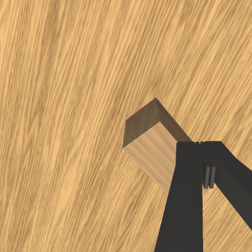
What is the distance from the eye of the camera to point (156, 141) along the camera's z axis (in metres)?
0.251

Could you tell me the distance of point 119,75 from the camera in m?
0.295

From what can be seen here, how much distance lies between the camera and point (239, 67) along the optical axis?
284mm

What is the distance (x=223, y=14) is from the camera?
0.262m

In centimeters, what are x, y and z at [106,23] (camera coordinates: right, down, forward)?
(-2.0, -10.4, 27.2)

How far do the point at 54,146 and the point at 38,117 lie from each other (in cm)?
4.2

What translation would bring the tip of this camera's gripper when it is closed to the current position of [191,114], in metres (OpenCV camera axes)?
(0.039, -0.027, 0.174)

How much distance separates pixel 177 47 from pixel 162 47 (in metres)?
0.016

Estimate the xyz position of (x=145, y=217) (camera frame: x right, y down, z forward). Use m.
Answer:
(0.028, 0.130, 0.380)

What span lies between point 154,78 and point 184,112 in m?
0.054

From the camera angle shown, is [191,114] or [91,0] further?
[191,114]

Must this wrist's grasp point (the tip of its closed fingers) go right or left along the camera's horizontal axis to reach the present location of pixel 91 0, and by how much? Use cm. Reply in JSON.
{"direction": "left", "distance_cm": 7.0}

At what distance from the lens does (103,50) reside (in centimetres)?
28.4

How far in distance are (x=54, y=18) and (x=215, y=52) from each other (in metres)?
0.169

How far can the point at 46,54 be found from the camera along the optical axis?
0.948 ft

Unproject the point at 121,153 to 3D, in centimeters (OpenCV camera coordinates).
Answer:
(-0.6, 3.5, 33.7)

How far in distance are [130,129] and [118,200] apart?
13.2 cm

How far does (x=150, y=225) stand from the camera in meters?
0.386

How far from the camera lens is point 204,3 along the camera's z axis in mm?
260

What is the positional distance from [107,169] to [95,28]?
0.568ft

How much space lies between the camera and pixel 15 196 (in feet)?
1.225
